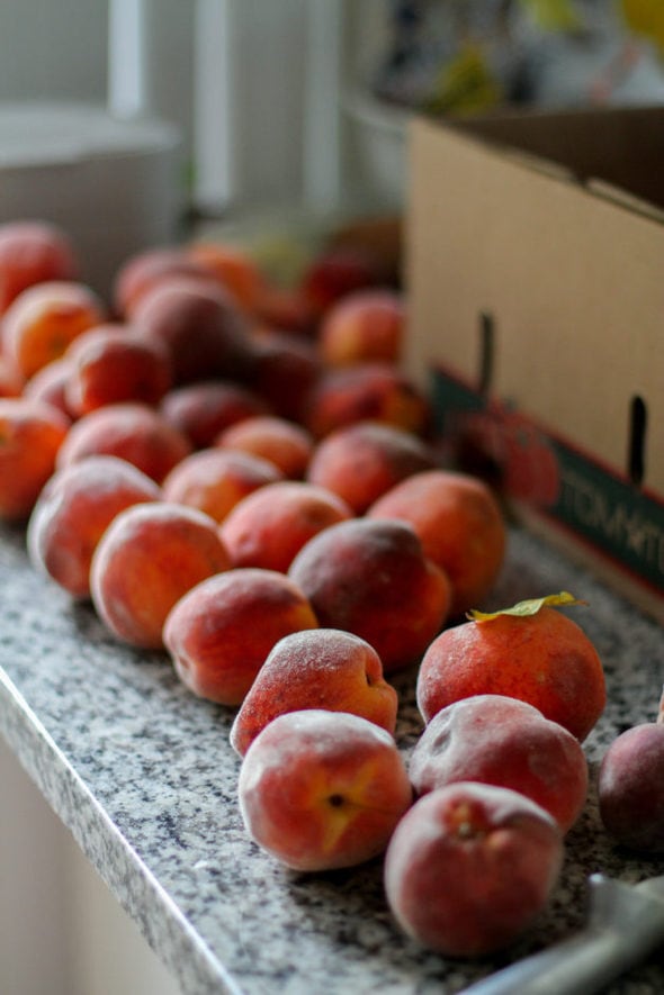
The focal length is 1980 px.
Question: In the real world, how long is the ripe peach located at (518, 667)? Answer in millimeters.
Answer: roughly 70 millimeters

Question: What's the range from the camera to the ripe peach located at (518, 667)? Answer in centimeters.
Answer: roughly 76.0 centimeters

